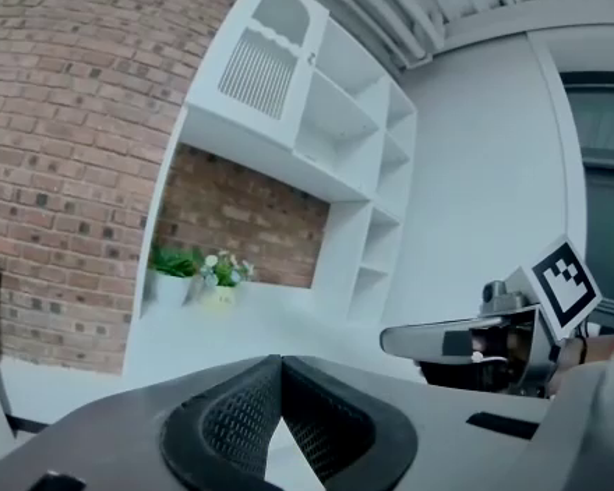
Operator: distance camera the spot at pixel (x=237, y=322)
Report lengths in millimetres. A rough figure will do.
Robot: 562 mm
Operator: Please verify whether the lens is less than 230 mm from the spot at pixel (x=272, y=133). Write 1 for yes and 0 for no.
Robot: 0
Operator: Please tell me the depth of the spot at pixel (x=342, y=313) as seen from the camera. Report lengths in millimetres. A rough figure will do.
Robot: 816 mm
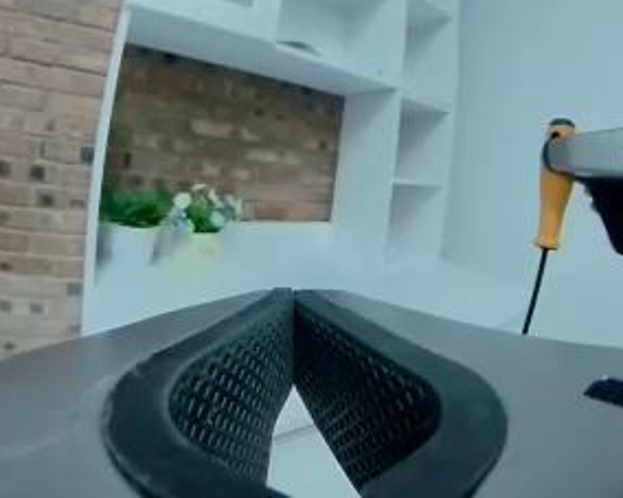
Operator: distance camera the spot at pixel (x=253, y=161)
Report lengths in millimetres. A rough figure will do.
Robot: 956 mm
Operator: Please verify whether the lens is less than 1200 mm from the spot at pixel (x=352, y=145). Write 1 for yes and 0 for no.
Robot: 1
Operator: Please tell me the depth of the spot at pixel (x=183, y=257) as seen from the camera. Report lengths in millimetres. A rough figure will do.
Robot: 756 mm
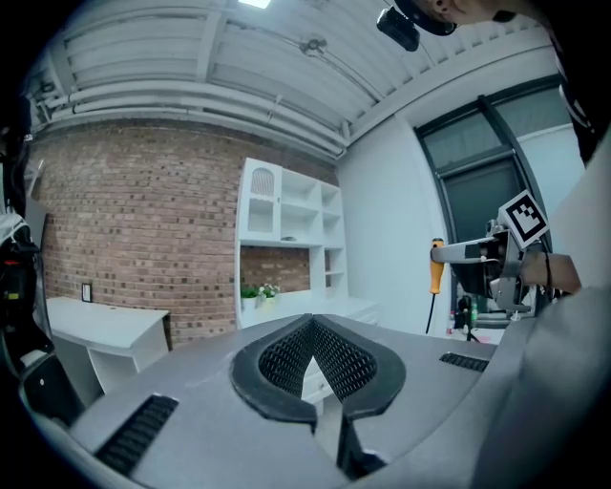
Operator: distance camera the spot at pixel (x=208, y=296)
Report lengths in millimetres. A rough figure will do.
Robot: 976 mm
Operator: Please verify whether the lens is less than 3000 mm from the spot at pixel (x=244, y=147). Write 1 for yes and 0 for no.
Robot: 1
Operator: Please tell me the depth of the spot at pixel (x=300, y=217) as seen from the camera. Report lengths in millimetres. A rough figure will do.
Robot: 1463 mm
